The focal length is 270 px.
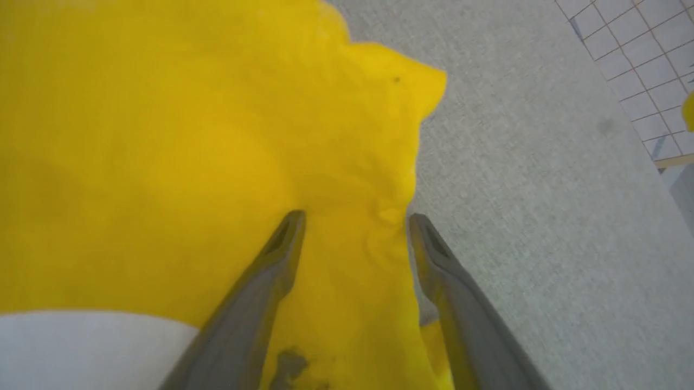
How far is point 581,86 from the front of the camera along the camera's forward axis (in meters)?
0.140

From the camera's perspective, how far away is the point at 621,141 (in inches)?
5.52

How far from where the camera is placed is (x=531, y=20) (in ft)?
0.456

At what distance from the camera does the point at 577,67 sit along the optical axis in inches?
5.57

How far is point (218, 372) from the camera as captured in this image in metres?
0.054

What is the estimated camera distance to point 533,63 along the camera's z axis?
13.4 cm

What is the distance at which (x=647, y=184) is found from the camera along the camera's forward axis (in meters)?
0.140
